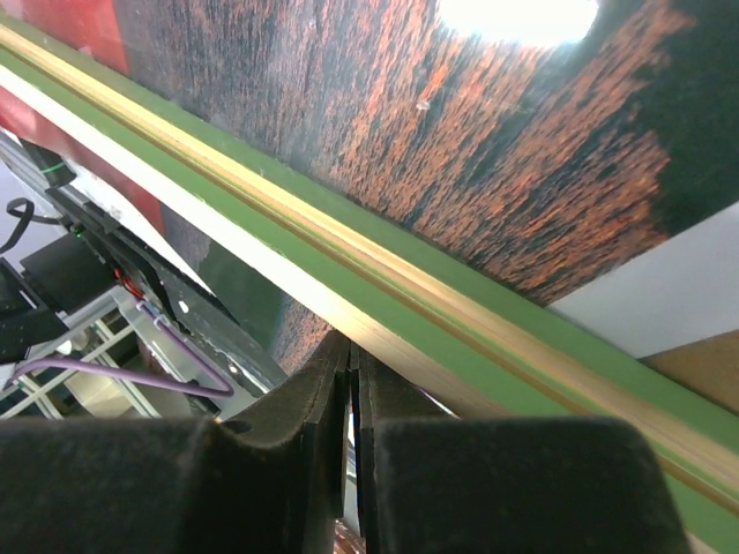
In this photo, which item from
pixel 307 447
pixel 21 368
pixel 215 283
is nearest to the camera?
pixel 307 447

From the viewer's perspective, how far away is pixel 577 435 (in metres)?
0.032

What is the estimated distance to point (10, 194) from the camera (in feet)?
1.920

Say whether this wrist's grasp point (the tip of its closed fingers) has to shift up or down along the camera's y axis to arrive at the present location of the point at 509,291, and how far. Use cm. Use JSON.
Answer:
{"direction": "up", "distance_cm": 1.7}

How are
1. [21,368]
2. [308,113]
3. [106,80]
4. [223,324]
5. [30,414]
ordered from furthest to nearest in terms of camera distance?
[30,414] → [21,368] → [223,324] → [106,80] → [308,113]

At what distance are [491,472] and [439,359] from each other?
0.059m

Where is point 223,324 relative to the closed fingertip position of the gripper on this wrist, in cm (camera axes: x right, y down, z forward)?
(-9.5, 1.1, 15.7)

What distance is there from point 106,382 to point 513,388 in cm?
284.8

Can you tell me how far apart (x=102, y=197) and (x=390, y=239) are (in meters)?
0.290

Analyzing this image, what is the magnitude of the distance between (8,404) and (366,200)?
2939 millimetres

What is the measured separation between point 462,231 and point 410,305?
0.76 inches

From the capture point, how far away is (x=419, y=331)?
9.4 centimetres

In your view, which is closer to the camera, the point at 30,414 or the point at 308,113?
the point at 308,113

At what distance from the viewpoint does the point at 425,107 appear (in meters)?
0.076

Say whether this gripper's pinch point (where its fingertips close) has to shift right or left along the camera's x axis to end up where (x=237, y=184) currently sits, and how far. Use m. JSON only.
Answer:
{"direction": "left", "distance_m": 0.031}

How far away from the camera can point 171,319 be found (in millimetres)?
409

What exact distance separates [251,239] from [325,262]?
0.078ft

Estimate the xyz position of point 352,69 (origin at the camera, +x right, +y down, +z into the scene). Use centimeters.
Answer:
(-0.4, -3.8, 8.1)

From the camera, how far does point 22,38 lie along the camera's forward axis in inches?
7.37

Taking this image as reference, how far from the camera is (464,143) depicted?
76mm

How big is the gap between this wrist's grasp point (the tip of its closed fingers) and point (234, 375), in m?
0.281

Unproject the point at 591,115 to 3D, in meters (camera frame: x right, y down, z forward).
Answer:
(0.029, -0.022, 0.059)

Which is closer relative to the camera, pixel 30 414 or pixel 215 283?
pixel 215 283

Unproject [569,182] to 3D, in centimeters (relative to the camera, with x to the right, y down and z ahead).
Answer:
(3.0, -1.4, 6.8)

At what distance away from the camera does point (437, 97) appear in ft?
0.242

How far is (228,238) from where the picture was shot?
0.425ft

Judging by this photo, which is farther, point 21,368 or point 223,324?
point 21,368
